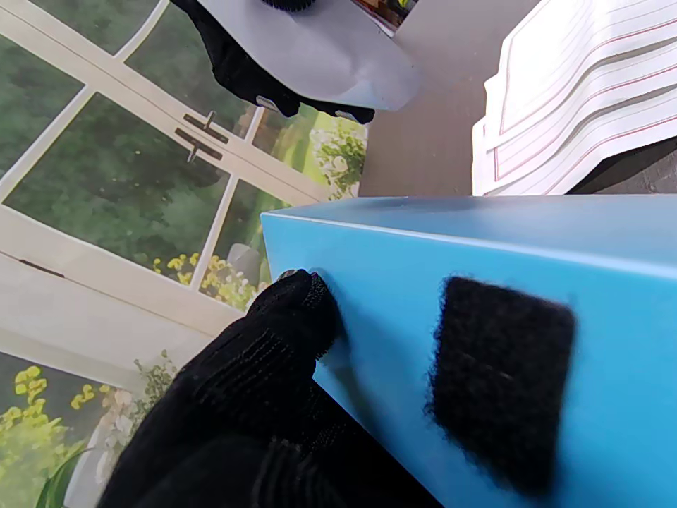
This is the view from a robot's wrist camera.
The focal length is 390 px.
**Question:** Now find how far the spot at x=449, y=279 is from the spot at x=49, y=264. Report lengths in centimetres. Tell me briefly.
**Answer:** The distance of the spot at x=49, y=264 from the spot at x=449, y=279 is about 44 cm.

**Question:** Please give distance of the spot at x=201, y=457 from the spot at x=29, y=92. Report lengths in centimetres. Tell me briefly.
**Answer:** Measured point to point, the spot at x=201, y=457 and the spot at x=29, y=92 are 55 cm apart.

**Question:** what's the gap in depth from the spot at x=365, y=249 to the spot at x=49, y=264
Report lengths in centimetres. Tell me briefly.
**Answer:** Relative to the spot at x=365, y=249, the spot at x=49, y=264 is further back by 29 cm.

**Question:** Need depth of the spot at x=625, y=323 from the camera. Report lengths in centimetres. Tell me briefly.
**Answer:** In this image, the depth of the spot at x=625, y=323 is roughly 4 cm.

